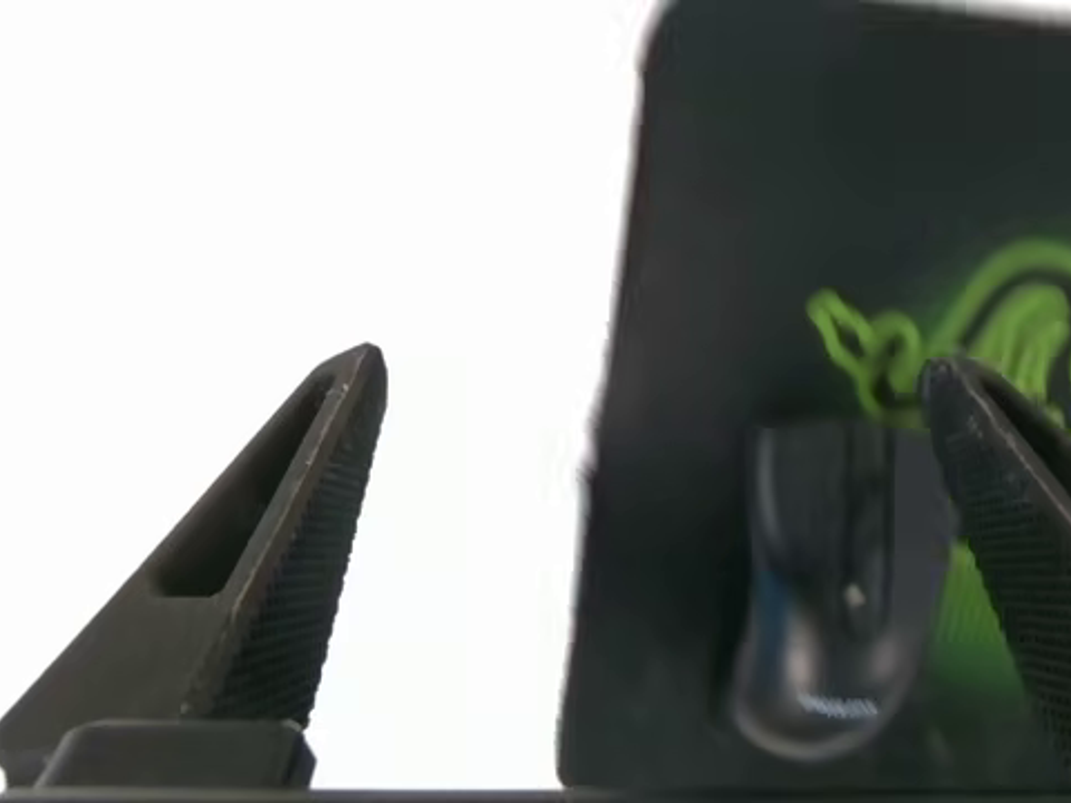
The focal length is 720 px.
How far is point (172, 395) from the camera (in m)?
0.199
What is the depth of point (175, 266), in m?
0.192
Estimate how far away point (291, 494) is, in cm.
9.0
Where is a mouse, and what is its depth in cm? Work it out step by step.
Location: (848, 502)
Edge pixels: (750, 584), (939, 600)
Size in pixels = sqrt((939 - 750)**2 + (600 - 584)**2) = 190 px
True size ~ 5.0 cm
Distance from the camera = focal length * true size / size in pixels = 720 * 5.0 / 190 = 18.9 cm
